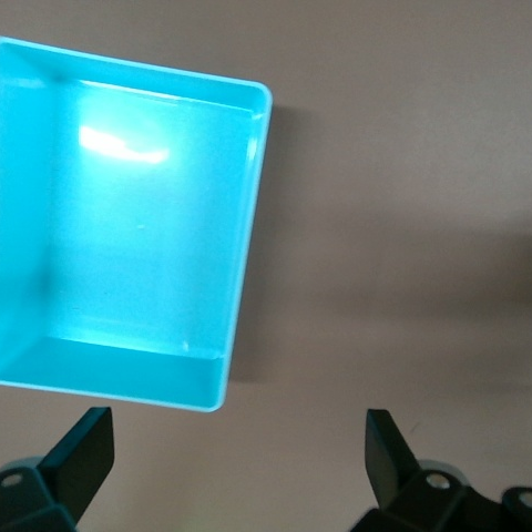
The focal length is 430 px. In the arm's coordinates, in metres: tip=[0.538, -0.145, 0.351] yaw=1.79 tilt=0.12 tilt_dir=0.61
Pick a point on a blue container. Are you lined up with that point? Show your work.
Blue container: at (123, 165)
Spot straight below the gripper: (242, 283)
Offset right in the image ≈ -0.131 m
Offset up in the image ≈ 0.116 m
Image right, in the arm's axes = (cos(yaw), sin(yaw)) = (cos(1.79), sin(1.79)) = (-0.217, 0.976)
Image up, in the arm's axes = (-sin(yaw), cos(yaw)) = (-0.976, -0.217)
Move = offset right * image right + offset up * image up = -0.131 * (-0.217, 0.976) + 0.116 * (-0.976, -0.217) = (-0.085, -0.153) m
Target = tip + move = (0.538, -0.145) + (-0.085, -0.153) = (0.453, -0.298) m
Distance to move = sqrt((-0.085)^2 + (-0.153)^2) = 0.175 m
Lined up (within 0.02 m)? 0.175 >= 0.02, so no
